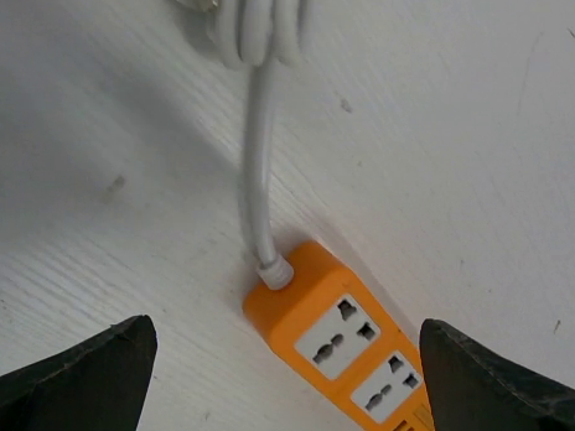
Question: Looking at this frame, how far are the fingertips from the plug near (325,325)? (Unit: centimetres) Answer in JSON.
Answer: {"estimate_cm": 6.8}

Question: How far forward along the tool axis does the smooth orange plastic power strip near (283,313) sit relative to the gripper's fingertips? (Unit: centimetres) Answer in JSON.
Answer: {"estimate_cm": 3.6}

